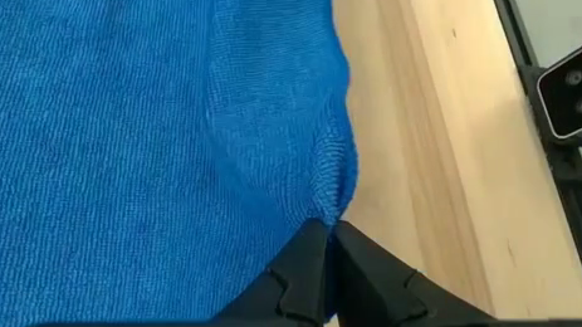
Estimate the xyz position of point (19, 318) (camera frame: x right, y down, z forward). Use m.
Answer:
(-0.093, 0.053, 0.137)

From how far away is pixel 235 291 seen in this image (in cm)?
15.8

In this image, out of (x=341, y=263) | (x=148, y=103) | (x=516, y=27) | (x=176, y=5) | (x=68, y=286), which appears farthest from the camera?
(x=516, y=27)

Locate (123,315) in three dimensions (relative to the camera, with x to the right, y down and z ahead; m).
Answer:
(-0.061, 0.055, 0.147)

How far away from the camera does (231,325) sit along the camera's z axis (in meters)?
0.04

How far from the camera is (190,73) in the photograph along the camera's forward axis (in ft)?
0.62

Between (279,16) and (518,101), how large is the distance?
16.3cm

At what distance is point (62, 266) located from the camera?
147mm

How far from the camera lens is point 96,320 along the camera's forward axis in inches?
5.83

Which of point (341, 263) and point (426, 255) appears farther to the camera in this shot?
point (426, 255)

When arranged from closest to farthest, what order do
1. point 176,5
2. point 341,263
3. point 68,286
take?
point 341,263 → point 68,286 → point 176,5

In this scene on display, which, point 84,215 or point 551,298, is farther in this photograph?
point 551,298

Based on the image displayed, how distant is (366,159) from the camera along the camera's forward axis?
0.667 ft

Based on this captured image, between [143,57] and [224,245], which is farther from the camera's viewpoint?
[143,57]

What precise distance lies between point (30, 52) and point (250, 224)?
0.12 m

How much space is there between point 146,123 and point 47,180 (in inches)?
1.74

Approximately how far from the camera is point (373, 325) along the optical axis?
0.07 m

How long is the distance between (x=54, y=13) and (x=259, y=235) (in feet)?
0.45

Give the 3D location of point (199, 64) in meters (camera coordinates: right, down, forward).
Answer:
(-0.043, -0.046, 0.191)

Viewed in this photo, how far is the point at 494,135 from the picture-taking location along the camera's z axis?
23.5cm

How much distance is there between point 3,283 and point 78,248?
0.085 feet

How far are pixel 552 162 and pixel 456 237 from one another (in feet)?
0.29

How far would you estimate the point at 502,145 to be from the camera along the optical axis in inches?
9.20
